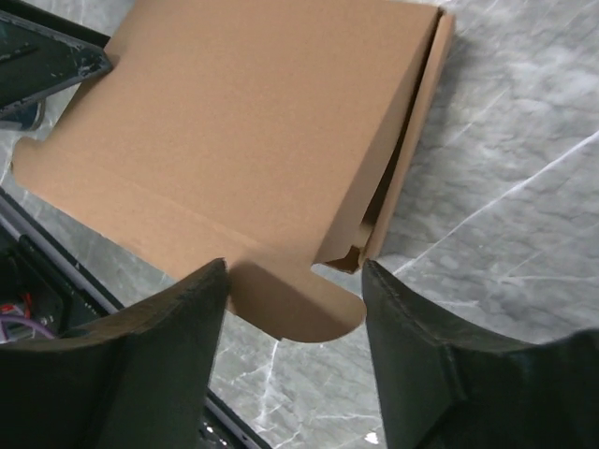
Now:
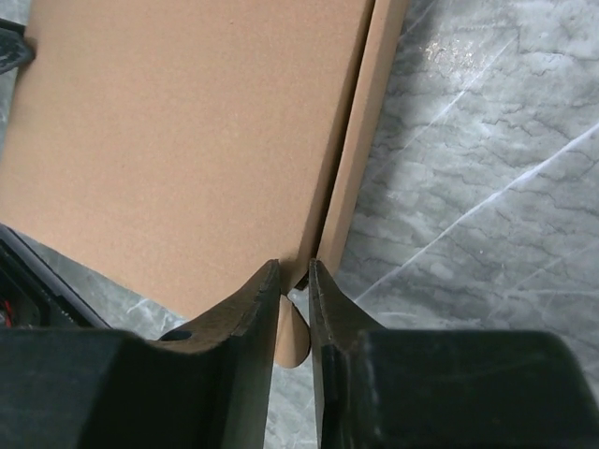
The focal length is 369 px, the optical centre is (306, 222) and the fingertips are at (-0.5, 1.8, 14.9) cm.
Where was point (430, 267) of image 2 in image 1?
[439, 258]
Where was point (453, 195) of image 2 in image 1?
[460, 202]
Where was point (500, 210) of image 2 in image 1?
[496, 213]
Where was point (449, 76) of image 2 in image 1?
[460, 111]
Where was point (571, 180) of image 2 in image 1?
[549, 192]
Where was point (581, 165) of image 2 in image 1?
[556, 181]
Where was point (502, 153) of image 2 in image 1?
[498, 171]
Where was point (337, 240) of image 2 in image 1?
[382, 237]
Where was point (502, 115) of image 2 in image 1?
[499, 142]
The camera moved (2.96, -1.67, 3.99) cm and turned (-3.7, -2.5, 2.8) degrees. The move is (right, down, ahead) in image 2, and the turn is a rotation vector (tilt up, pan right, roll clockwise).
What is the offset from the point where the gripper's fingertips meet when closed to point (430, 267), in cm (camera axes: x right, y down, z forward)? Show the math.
Same point in image 1: (439, 258)
Lens distortion: small
Without the rotation = (439, 258) rotated by (3.7, 2.5, -2.8) degrees = (458, 227)
Shift in y = 227 − 267 = -40 px
Pixels from centre = 227 − 222 = 5 px
Depth = (focal length × move down − pixels from centre × move ahead) / shift = (369 × (-1.67) − 5 × 3.99) / (-40) = (-616.23 − 19.95) / (-40) = -636.18 / (-40) = 15.9 cm
Right of the camera = (x − centre x) × depth / focal length = (430 − 306) × 15.9 / 369 = 5.3 cm
Down from the camera = (y − centre y) × depth / focal length = (267 − 222) × 15.9 / 369 = 1.9 cm
From the fingertips = (right, down, depth) − fingertips = (5.3, 1.9, 15.9) − (-0.5, 1.8, 14.9) = (5.8, 0.1, 1.0) cm
Between the fingers? no
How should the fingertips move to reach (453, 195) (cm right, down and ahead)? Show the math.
Same point in image 1: (460, 202)
Lens distortion: small
Without the rotation = (460, 202) rotated by (3.7, 2.5, -2.8) degrees = (479, 169)
Shift in x = 479 − 453 = 26 px
Pixels from centre = 479 − 306 = 173 px
Depth = (focal length × move right − pixels from centre × move ahead) / shift = (369 × 2.96 − 173 × 3.99) / 26 = (1092.24 − 690.27) / 26 = 401.97 / 26 = 15.5 cm
Right of the camera = (x − centre x) × depth / focal length = (453 − 306) × 15.5 / 369 = 6.2 cm
Down from the camera = (y − centre y) × depth / focal length = (195 − 222) × 15.5 / 369 = -1.1 cm
From the fingertips = (right, down, depth) − fingertips = (6.2, -1.1, 15.5) − (-0.5, 1.8, 14.9) = (6.7, -2.9, 0.6) cm
Between the fingers? no
